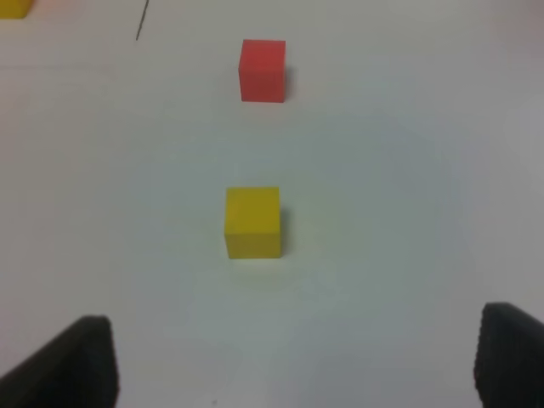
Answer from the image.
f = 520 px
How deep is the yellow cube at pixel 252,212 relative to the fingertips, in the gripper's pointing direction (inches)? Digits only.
9.1
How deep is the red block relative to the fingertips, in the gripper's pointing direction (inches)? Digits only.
14.3
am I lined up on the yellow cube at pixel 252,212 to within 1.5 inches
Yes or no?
No
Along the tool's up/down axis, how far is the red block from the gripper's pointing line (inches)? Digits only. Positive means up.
0.3
